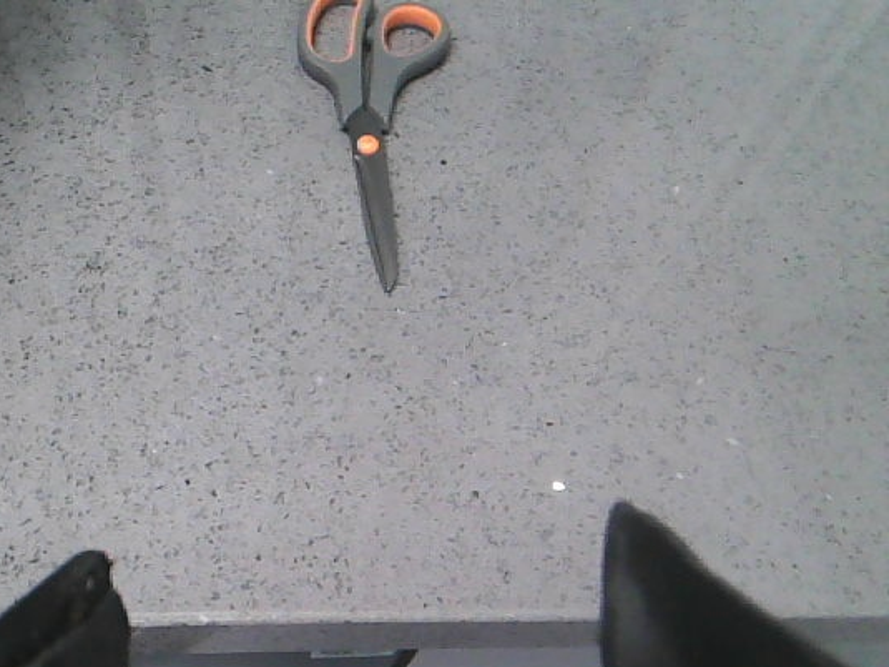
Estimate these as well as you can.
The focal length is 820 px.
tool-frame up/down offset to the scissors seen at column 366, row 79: 7 centimeters up.
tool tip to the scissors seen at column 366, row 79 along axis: 33 centimeters.
